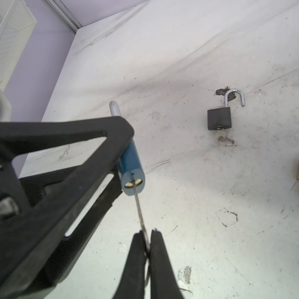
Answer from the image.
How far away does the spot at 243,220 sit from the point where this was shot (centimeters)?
20.9
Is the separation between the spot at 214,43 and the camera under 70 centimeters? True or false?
True
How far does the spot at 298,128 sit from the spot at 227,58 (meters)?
0.147
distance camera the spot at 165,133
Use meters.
0.293
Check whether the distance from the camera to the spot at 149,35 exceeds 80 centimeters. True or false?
False
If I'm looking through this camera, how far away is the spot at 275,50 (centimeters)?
24.7
